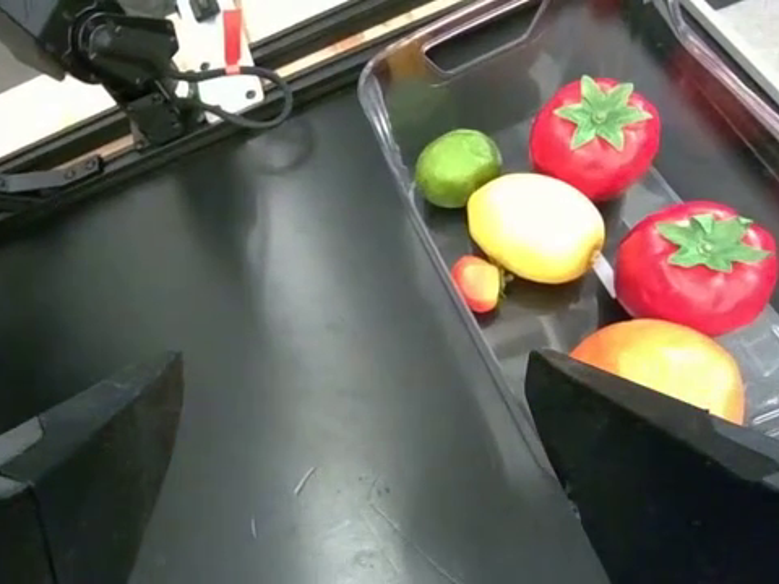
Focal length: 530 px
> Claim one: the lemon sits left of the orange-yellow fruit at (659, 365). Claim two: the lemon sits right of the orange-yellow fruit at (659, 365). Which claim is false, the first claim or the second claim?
the second claim
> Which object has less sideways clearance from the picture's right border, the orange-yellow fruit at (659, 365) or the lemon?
the orange-yellow fruit
